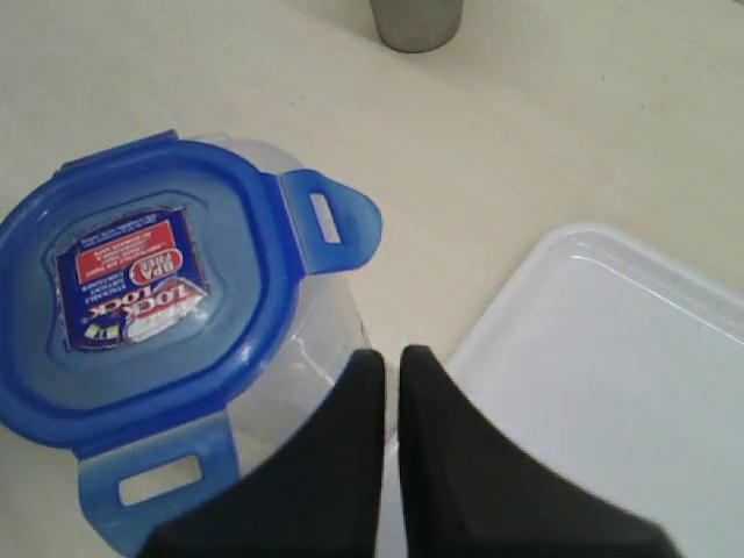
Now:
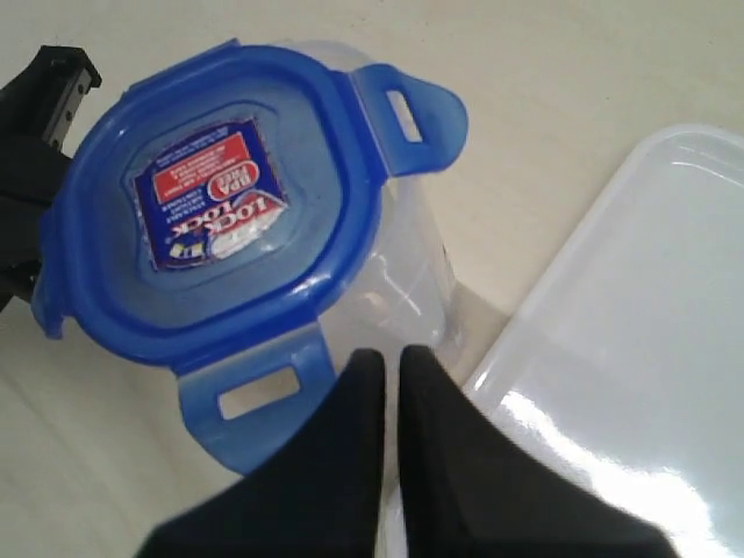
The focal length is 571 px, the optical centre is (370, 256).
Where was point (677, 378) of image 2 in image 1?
[569, 458]
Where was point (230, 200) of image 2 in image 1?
[151, 285]
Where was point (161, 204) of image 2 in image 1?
[81, 283]
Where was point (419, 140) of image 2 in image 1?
[337, 241]
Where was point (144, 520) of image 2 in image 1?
out of view
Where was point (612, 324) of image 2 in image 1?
[514, 404]
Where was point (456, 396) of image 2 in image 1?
on the gripper
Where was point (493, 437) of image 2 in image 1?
on the gripper
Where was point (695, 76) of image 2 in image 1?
[595, 179]
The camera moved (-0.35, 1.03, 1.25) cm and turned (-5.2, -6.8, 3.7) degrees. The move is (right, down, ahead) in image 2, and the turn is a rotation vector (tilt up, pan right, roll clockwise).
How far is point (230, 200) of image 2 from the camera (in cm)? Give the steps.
Match in image 1: (151, 285)
Lens distortion: small
With the camera's turn undone = (151, 285) rotated by (5.2, 6.8, -3.7) degrees = (227, 244)
Parallax in y = 244 - 200 = 44 px
Pixels from centre = 244 - 256 = -12 px
Depth = (focal length * move down - pixels from centre * move ahead) / parallax = (571 * 1.03 - (-12) * 1.25) / 44 = (588.13 - (-15)) / 44 = 603.13 / 44 = 13.7 cm
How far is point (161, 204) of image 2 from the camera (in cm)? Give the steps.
Match in image 1: (81, 283)
Lens distortion: small
With the camera's turn undone = (81, 283) rotated by (5.2, 6.8, -3.7) degrees = (163, 247)
Parallax in y = 247 - 204 = 43 px
Pixels from centre = 247 - 256 = -9 px
Depth = (focal length * move down - pixels from centre * move ahead) / parallax = (571 * 1.03 - (-9) * 1.25) / 43 = (588.13 - (-11.25)) / 43 = 599.38 / 43 = 13.9 cm
